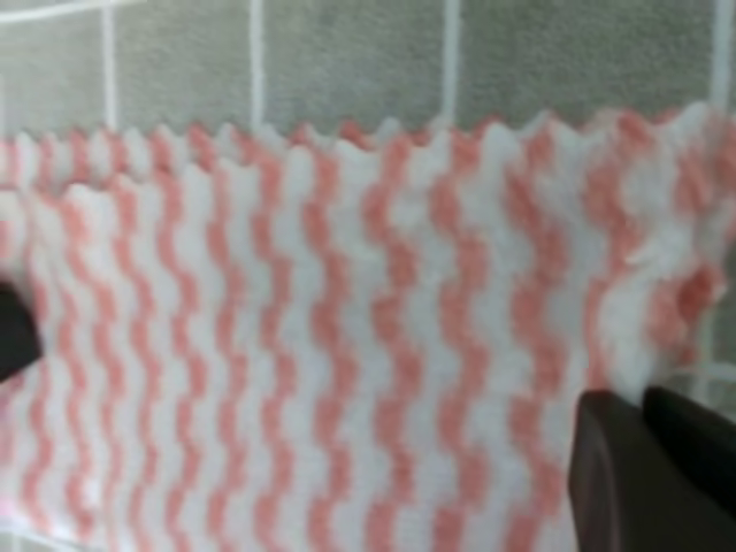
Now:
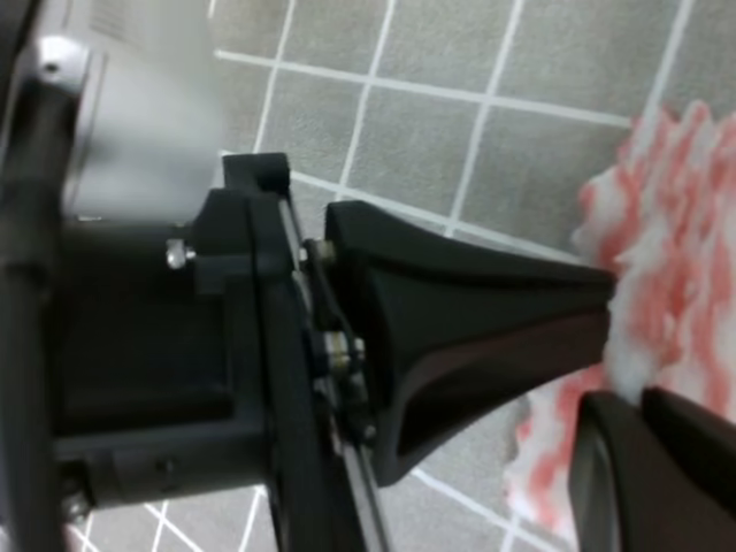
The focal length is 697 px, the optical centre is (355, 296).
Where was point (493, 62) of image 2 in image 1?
out of view
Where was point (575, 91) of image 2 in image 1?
out of view
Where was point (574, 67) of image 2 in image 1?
out of view
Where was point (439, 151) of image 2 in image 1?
out of view
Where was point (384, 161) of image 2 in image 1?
out of view
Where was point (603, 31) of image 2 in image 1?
out of view
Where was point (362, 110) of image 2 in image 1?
out of view
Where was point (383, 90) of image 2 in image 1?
out of view
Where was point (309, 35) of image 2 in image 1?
out of view
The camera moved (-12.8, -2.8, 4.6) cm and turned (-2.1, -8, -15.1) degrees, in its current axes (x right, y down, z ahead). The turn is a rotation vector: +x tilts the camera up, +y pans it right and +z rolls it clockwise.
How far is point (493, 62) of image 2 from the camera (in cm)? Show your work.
Match in image 1: out of view, so can't triangulate
Depth ≈ 19.6 cm
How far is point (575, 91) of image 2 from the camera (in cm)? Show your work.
Match in image 1: out of view, so can't triangulate
Depth ≈ 18.1 cm
